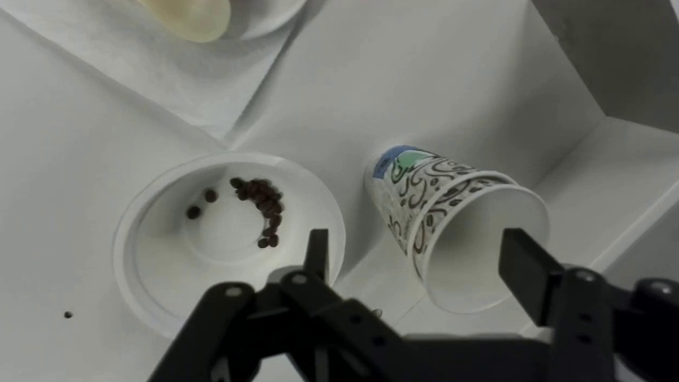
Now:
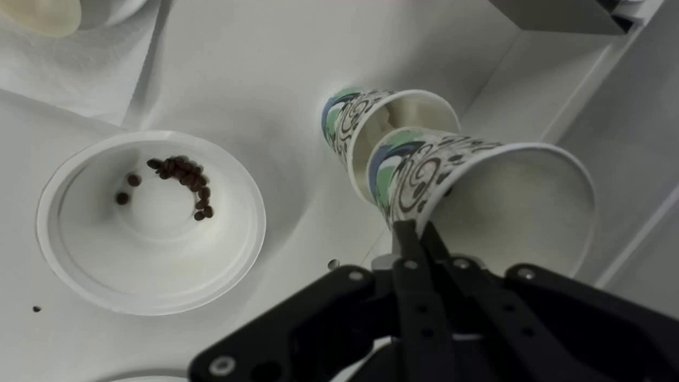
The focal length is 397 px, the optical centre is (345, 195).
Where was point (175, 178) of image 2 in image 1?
[253, 201]
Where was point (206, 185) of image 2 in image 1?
[280, 213]
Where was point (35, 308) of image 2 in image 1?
[66, 314]
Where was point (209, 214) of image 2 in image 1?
[273, 243]
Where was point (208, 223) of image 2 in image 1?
[271, 252]
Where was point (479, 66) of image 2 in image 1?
[560, 143]
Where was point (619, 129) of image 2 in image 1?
[671, 227]
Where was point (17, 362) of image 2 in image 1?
[29, 369]
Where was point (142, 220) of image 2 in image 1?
[206, 238]
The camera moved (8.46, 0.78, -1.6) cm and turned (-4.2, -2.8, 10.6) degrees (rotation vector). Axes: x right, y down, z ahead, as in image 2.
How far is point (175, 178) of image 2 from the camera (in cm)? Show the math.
Same point in image 1: (253, 201)
Lens distortion: small
Without the rotation = (253, 201) rotated by (4.2, 2.8, -10.6) degrees = (273, 187)
Shift in x = 273 - 175 = 98 px
Pixels from centre = 273 - 345 = -72 px
Depth = (focal length * move right - pixels from centre * move ahead) / shift = (397 * 8.46 - (-72) * (-1.6)) / 98 = (3358.62 - 115.2) / 98 = 3243.42 / 98 = 33.1 cm
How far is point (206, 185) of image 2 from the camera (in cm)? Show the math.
Same point in image 1: (280, 213)
Lens distortion: small
Without the rotation = (280, 213) rotated by (4.2, 2.8, -10.6) degrees = (301, 194)
Shift in x = 301 - 206 = 95 px
Pixels from centre = 301 - 345 = -44 px
Depth = (focal length * move right - pixels from centre * move ahead) / shift = (397 * 8.46 - (-44) * (-1.6)) / 95 = (3358.62 - 70.4) / 95 = 3288.22 / 95 = 34.6 cm
